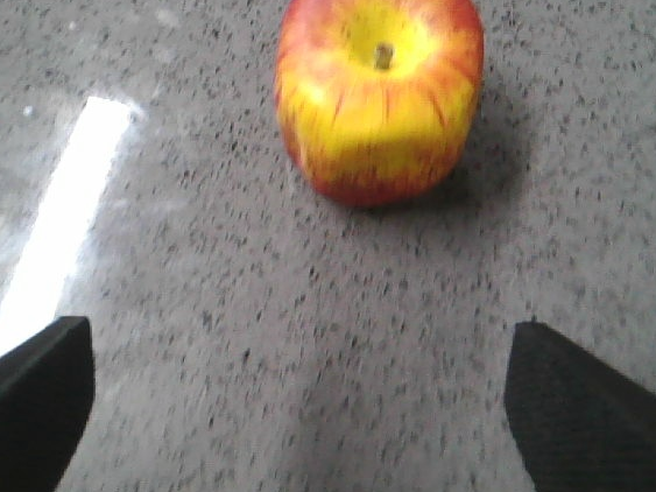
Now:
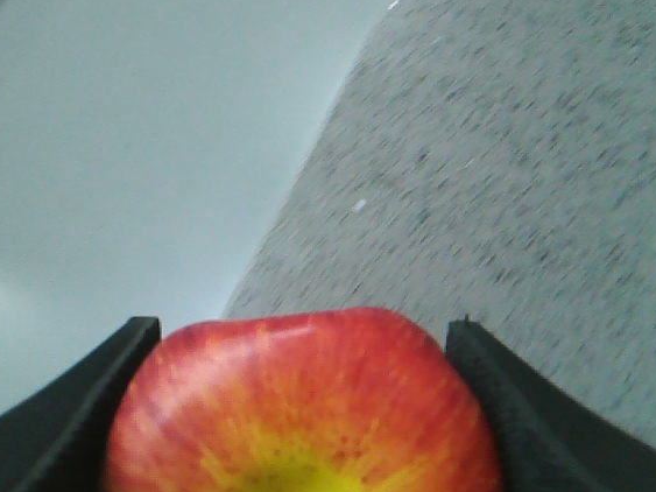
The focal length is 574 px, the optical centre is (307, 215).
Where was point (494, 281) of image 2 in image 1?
[183, 178]
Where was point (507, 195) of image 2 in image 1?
[197, 76]
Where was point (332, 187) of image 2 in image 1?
out of view
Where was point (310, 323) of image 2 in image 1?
moved
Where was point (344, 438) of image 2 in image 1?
moved
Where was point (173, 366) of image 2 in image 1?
moved
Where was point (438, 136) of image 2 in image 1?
[119, 14]
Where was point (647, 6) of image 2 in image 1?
out of view
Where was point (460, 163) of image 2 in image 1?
[145, 44]
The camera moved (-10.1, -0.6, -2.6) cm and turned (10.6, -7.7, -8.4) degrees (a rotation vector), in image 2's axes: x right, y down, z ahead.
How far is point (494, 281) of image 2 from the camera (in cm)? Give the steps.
In image 1: (183, 178)
Lens distortion: small
Corrected for the turn = (183, 178) rotated by (-10.6, 7.7, 8.4) degrees = (260, 272)
Disparity in x = 260 - 494 = -234 px
Pixels from centre = 260 - 307 = -47 px
Depth = (focal length · move right - pixels from centre · move ahead) / disparity = (574 · (-10.1) - (-47) · (-2.6)) / (-234) = (-5797.4 - 122.2) / (-234) = -5919.6 / (-234) = 25.3 cm
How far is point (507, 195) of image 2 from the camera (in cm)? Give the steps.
In image 1: (197, 76)
Lens distortion: small
Corrected for the turn = (197, 76) rotated by (-10.6, 7.7, 8.4) degrees = (290, 177)
Disparity in x = 290 - 507 = -217 px
Pixels from centre = 290 - 307 = -17 px
Depth = (focal length · move right - pixels from centre · move ahead) / disparity = (574 · (-10.1) - (-17) · (-2.6)) / (-217) = (-5797.4 - 44.2) / (-217) = -5841.6 / (-217) = 26.9 cm
